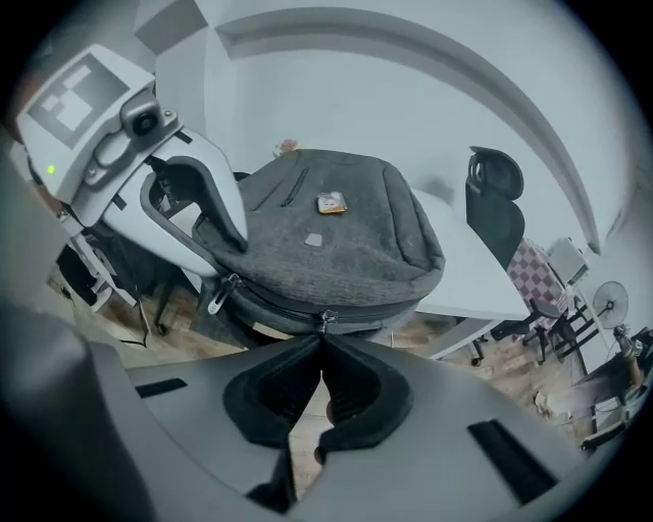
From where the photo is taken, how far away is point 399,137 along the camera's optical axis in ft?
1.943

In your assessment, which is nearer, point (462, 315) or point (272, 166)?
point (462, 315)

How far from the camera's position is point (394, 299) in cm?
12.0

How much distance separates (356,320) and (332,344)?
0.108 ft

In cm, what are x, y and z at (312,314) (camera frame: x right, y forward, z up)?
(-0.9, 11.3, -4.2)

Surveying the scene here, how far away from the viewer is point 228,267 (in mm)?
121

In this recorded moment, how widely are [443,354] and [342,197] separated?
560 millimetres

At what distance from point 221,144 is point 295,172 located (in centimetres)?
70.2

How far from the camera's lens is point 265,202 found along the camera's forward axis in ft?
0.750

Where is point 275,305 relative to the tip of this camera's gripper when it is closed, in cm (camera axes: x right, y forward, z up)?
(-3.2, 0.9, 1.6)

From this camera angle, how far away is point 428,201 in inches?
20.02

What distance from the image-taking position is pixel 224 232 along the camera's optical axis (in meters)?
0.113

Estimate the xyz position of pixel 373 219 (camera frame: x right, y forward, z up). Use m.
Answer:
(0.071, 0.214, 0.057)

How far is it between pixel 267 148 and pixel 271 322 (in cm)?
90.4

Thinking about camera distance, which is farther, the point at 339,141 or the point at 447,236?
the point at 339,141

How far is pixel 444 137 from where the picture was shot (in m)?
0.537

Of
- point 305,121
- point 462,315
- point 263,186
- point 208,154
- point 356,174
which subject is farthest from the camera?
point 305,121

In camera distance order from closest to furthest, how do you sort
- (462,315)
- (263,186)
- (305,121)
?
(462,315), (263,186), (305,121)

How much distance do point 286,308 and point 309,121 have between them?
850 mm

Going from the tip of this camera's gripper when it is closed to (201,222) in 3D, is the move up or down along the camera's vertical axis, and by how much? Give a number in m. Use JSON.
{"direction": "up", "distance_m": 0.090}

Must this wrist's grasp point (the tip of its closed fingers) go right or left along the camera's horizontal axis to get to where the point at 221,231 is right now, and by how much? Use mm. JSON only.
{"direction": "left", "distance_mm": 81}

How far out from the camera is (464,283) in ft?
0.689

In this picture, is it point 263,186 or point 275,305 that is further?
point 263,186

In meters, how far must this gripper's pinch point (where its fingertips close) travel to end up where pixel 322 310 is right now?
0.017

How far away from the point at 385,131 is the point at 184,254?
0.879 metres

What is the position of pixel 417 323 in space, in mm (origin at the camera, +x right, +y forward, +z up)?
(682, 984, -478)

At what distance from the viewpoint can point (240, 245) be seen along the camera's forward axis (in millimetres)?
119
